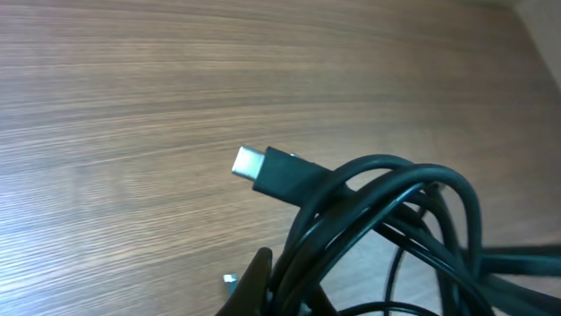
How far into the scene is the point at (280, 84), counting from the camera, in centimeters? From the viewpoint of this photo, the point at (280, 84) is 38.7 centimeters away.
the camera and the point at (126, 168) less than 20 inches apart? yes
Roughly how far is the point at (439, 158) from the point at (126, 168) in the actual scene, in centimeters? The 3D distance between the point at (439, 158) and the point at (126, 168) comes to 43.2 centimeters.
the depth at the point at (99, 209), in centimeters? In this image, the depth of the point at (99, 209) is roughly 26.7 centimeters.
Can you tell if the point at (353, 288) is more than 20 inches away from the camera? no
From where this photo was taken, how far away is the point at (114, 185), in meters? The point at (114, 185) has a depth from the camera of 0.278 meters.
